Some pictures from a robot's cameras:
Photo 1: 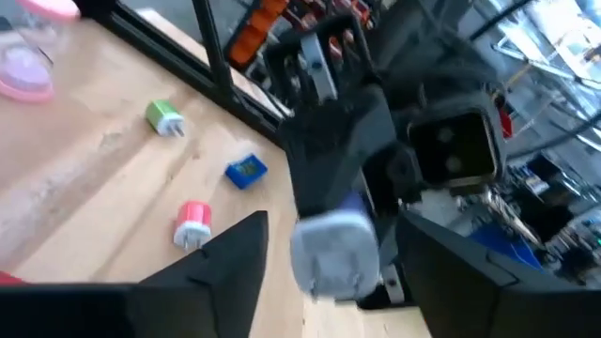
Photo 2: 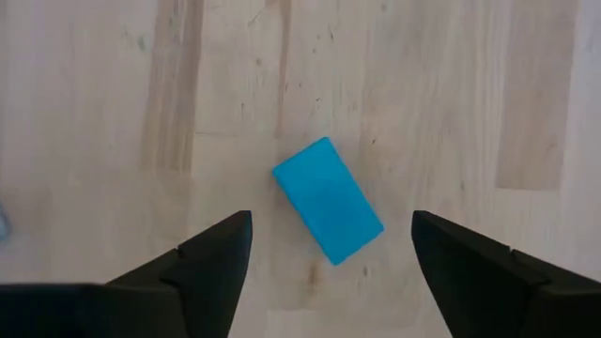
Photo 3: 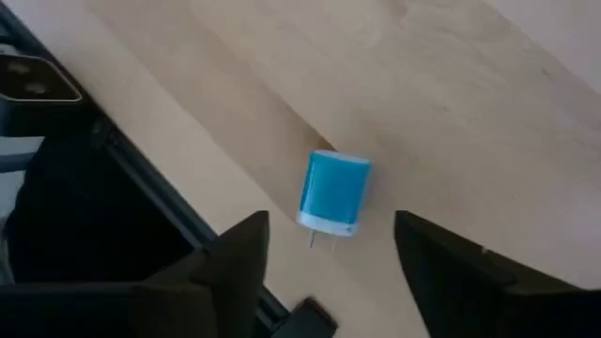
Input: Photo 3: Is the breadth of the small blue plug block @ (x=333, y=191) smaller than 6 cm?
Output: yep
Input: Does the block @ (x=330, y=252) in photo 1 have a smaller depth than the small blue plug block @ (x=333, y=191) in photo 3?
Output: yep
